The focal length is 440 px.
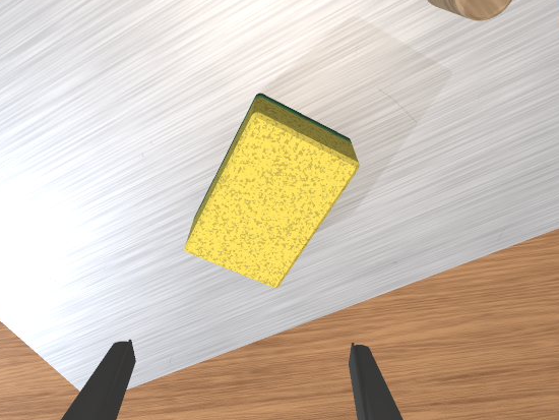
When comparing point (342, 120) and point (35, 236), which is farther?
point (35, 236)

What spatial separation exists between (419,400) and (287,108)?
10.06 inches

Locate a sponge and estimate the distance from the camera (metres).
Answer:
(271,192), 0.214 metres

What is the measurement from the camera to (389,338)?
311 millimetres

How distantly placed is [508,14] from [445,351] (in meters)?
0.22

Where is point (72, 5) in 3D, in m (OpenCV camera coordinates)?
(-0.096, -0.095, 0.202)

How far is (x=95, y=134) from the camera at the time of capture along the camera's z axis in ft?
0.77

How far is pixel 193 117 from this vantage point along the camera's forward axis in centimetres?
23.0

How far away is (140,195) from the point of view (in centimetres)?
25.4

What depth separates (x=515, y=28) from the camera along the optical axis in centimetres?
20.7

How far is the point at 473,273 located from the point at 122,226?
8.64 inches

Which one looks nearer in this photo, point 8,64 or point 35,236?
point 8,64

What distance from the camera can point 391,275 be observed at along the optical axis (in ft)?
0.93

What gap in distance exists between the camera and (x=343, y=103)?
0.739 ft

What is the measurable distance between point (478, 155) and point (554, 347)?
0.560 feet

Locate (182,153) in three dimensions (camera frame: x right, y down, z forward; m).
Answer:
(-0.053, -0.031, 0.240)

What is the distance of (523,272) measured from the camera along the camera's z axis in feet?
0.92
